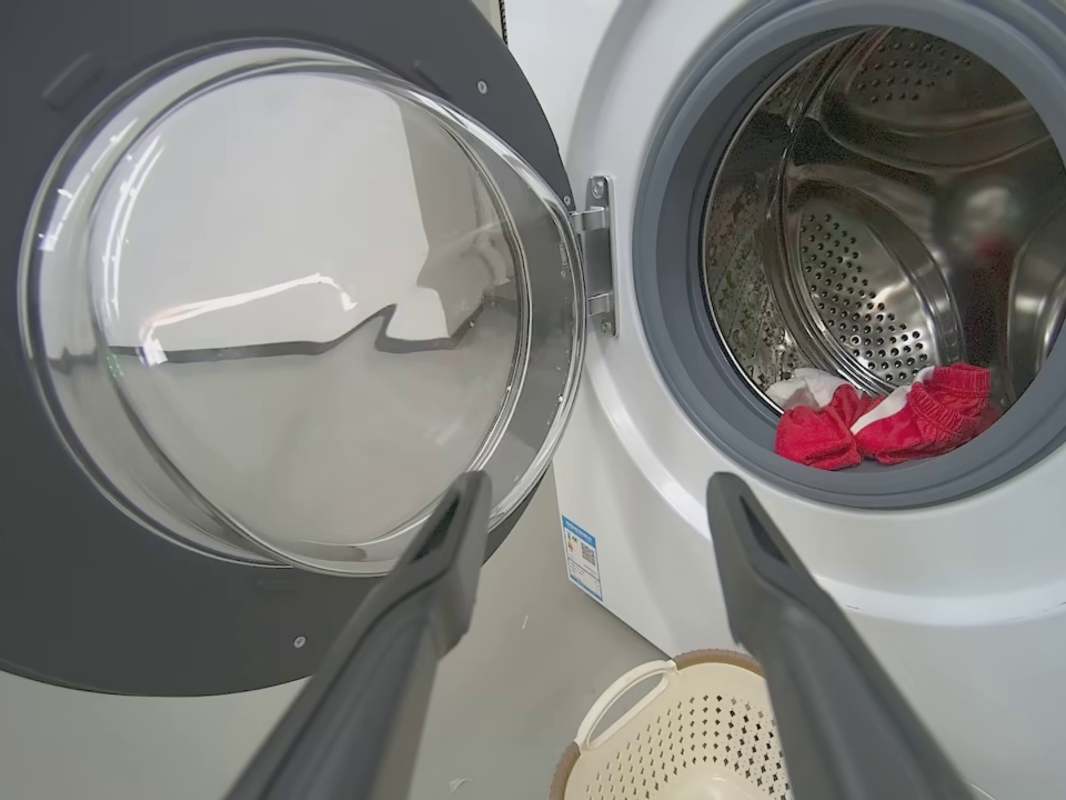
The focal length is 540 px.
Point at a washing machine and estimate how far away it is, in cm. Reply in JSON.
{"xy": [1018, 218], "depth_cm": 51.1}
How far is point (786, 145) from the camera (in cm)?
61.0
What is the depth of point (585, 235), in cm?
47.9
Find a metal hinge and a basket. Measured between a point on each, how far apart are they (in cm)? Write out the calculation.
Metal hinge: at (594, 218), depth ≈ 47.2 cm
Basket: at (687, 746), depth ≈ 48.4 cm
Offset in the image plane ≈ 47.9 cm
Depth offset = 48.4 - 47.2 = 1.2 cm
Straight-line distance = √(offset in the image plane² + depth offset²) = √(47.9² + 1.2²) = 47.9 cm
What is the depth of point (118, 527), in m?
0.236
